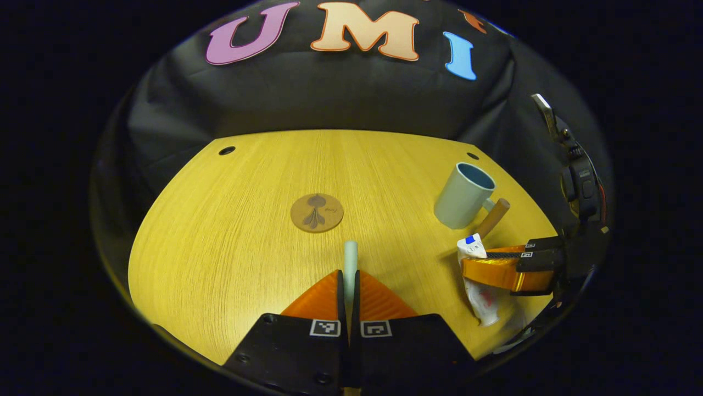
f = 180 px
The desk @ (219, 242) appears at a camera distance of eight inches.
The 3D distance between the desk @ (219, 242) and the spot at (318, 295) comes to eight inches.
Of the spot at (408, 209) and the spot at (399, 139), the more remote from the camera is the spot at (399, 139).
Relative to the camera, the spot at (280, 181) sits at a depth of twelve inches.
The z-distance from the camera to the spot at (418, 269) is eight inches.
